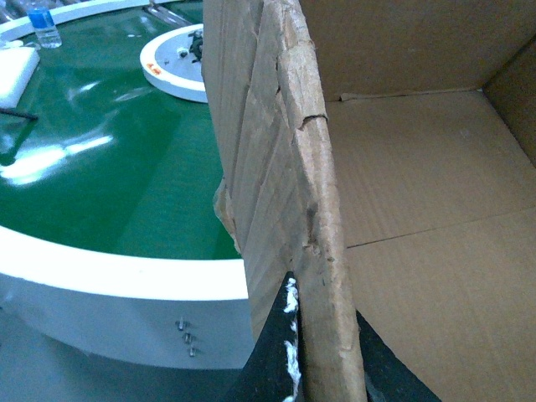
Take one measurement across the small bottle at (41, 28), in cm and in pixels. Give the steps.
Physical size ≈ 5.9 cm
Endpoints: (35, 31), (54, 23)
Size in the image = √((54 - 35)² + (31 - 23)²) = 21 px
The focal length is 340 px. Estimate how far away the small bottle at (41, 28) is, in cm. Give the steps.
Depth = focal length · physical size / size in the image = 340 · 5.9 / 21 = 95.5 cm
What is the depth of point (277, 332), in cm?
6.9
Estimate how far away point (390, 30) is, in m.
0.28
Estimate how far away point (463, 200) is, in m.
0.31
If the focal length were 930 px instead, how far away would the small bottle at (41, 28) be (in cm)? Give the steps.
Depth = focal length · physical size / size in the image = 930 · 5.9 / 21 = 261.3 cm
